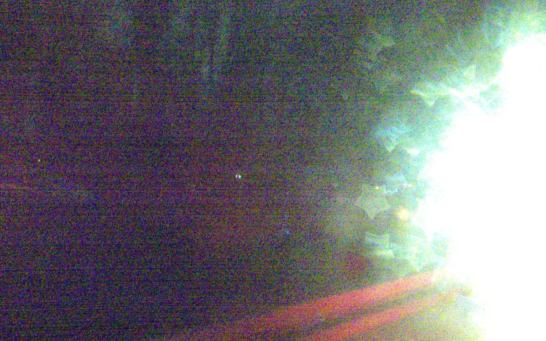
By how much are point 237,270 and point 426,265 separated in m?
16.8

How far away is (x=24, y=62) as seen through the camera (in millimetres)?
5311

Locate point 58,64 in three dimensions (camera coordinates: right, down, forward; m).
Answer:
(-2.30, -1.09, 4.68)

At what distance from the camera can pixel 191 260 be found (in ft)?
70.1

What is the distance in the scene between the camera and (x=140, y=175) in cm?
525

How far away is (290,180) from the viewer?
21.4ft

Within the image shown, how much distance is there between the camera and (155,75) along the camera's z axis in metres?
5.27

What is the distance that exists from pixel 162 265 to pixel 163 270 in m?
1.27

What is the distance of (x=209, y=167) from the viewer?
5976 mm

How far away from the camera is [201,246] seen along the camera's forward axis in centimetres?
530

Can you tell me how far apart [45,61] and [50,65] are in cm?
17

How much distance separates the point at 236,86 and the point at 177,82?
84 centimetres

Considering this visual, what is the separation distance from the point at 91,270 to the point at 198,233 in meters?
13.7

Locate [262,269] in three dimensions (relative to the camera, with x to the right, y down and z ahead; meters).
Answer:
(-0.66, 5.37, 25.34)

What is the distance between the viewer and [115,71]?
195 inches

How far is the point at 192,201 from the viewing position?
5.22 metres

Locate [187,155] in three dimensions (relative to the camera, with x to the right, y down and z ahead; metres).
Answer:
(-1.03, -0.17, 5.39)
